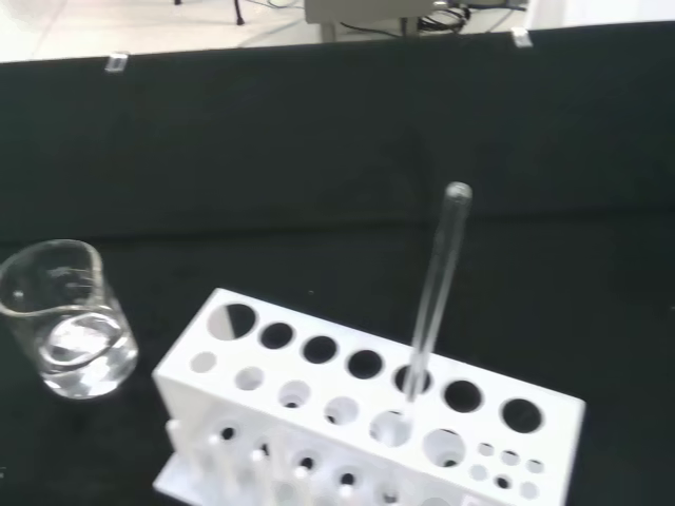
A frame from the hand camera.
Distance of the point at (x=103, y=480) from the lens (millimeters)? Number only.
418

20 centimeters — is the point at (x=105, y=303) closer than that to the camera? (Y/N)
N

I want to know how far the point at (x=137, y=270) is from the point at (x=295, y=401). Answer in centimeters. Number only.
24.0

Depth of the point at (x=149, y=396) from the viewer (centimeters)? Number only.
46.0

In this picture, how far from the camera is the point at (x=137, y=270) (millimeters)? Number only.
548

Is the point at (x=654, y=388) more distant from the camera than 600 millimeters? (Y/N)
N

